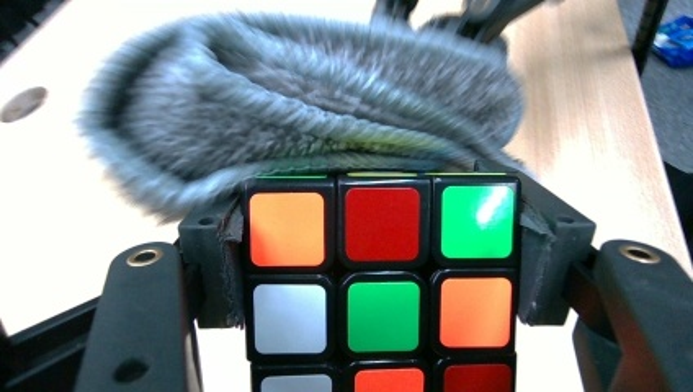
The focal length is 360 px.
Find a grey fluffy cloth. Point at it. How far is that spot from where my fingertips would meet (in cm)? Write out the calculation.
Where the fingertips would meet: at (378, 202), depth ≈ 11.2 cm
Grey fluffy cloth: at (303, 105), depth ≈ 10.0 cm
Forward = object depth - fingertip depth = 10.0 - 11.2 = -1.2 cm
Right of the fingertips ≈ -2.2 cm
Down from the fingertips ≈ -2.7 cm
Straight-line distance = √(forward² + right² + down²) = √((-1.2)² + (-2.2)² + (-2.7)²) = 3.7 cm
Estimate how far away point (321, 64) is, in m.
0.099
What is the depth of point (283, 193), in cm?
8.1
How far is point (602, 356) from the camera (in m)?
0.063
